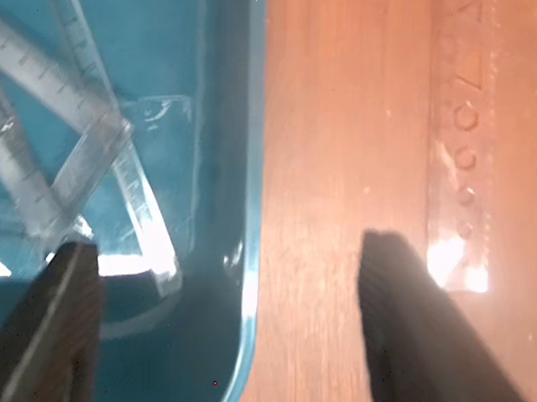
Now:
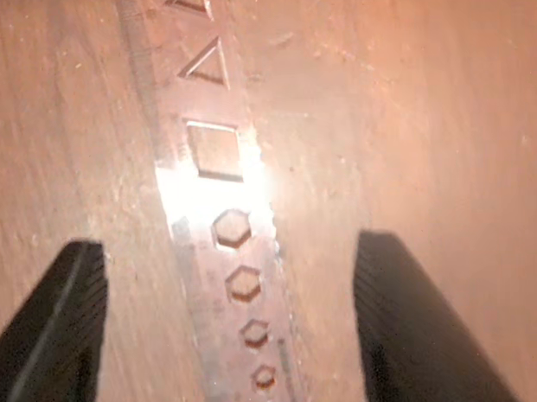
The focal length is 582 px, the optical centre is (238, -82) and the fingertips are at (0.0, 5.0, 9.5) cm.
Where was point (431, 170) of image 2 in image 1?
out of view
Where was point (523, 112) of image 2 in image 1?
out of view
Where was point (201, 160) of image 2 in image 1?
[458, 68]
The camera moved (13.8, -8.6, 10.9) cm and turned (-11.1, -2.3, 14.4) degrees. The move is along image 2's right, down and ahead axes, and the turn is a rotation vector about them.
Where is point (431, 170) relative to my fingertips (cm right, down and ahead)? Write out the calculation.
Match in image 1: out of view, so can't triangulate
Depth by eye ≈ 18.4 cm
Right of the camera ≈ 6.1 cm
Down from the camera ≈ 7.5 cm
From the fingertips = (right, down, depth) - fingertips = (6.1, 7.5, 18.4) - (0.0, 5.0, 9.5) = (6.1, 2.5, 8.9) cm
Between the fingers? no
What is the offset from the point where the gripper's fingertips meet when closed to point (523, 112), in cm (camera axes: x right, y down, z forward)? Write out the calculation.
Match in image 1: out of view, so can't triangulate
Depth by eye ≈ 18.4 cm
Right of the camera ≈ 9.0 cm
Down from the camera ≈ 5.8 cm
From the fingertips = (right, down, depth) - fingertips = (9.0, 5.8, 18.4) - (0.0, 5.0, 9.5) = (9.0, 0.8, 8.9) cm
Between the fingers? no
